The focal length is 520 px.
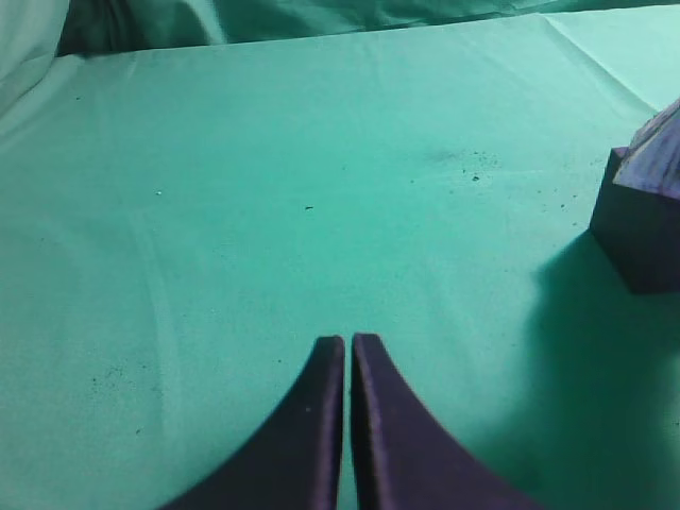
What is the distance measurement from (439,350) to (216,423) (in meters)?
0.122

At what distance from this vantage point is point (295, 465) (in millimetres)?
69

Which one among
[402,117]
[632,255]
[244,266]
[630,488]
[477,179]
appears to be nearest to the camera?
[630,488]

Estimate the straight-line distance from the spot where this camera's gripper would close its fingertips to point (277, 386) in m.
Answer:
0.164

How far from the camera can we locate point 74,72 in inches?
24.03

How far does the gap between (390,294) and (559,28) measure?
0.459 metres

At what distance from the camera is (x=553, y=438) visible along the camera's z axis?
0.241 m

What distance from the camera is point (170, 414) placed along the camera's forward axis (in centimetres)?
26.7

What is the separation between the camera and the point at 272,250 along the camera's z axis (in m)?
0.358

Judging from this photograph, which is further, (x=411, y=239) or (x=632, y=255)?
(x=411, y=239)

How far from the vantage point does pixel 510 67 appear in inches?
21.45

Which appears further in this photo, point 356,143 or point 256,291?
point 356,143

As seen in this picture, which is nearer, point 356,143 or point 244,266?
point 244,266

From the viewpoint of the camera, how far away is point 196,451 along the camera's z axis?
0.251 metres

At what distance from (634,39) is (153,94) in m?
0.521

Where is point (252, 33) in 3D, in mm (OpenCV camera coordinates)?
(-111, -258, 665)

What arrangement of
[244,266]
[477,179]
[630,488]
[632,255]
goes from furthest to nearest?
1. [477,179]
2. [244,266]
3. [632,255]
4. [630,488]

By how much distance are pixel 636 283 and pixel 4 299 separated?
38.8cm

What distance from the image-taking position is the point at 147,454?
0.252 meters

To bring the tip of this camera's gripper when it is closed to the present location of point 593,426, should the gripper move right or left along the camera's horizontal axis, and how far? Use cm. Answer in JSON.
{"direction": "right", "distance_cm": 11.5}

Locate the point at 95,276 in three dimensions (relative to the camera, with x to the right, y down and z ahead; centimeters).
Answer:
(-16.3, 2.6, 35.0)

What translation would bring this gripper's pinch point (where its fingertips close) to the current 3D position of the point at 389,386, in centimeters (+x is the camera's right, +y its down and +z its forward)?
(0.7, -0.5, -2.7)

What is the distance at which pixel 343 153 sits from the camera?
17.56 inches

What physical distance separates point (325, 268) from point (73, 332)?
156 millimetres

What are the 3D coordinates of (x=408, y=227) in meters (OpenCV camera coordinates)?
(0.048, -0.007, 0.366)

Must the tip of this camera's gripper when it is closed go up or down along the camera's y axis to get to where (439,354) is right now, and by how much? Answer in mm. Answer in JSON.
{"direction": "down", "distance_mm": 31}

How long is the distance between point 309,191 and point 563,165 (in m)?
0.198
